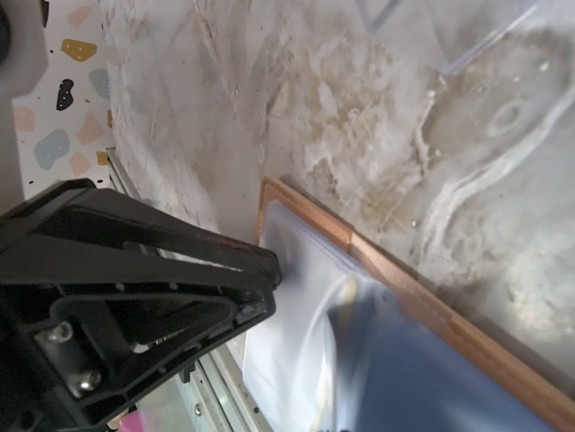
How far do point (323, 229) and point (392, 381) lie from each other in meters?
0.055

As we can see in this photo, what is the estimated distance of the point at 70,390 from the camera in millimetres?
127

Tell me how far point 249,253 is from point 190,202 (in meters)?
0.150

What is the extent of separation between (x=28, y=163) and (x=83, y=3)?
0.226 meters

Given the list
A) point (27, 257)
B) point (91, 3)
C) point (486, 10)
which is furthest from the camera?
point (91, 3)

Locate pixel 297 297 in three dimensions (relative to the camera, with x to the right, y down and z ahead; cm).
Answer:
(0.5, 3.2, 14.4)

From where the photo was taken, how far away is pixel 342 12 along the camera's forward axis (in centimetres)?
11.5

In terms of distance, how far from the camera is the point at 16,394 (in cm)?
12.3

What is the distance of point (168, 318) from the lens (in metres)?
0.149

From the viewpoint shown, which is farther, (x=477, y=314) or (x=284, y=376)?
(x=284, y=376)

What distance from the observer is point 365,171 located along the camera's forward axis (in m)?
0.112

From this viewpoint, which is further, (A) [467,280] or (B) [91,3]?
(B) [91,3]

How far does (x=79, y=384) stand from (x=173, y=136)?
0.197m

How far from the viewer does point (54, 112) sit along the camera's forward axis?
1.880ft

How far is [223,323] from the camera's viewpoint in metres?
0.136

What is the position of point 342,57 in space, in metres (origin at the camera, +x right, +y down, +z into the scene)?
(0.019, -0.047, 0.116)

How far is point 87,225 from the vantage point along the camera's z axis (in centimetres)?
14.3

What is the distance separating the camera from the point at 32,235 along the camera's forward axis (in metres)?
0.124

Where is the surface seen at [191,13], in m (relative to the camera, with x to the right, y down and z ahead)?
(-0.054, -0.110, 0.228)

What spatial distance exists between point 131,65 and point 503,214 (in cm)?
39.4

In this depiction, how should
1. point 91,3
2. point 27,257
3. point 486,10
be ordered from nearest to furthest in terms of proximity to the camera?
point 486,10
point 27,257
point 91,3

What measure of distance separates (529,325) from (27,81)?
0.498ft

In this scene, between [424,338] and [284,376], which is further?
[284,376]
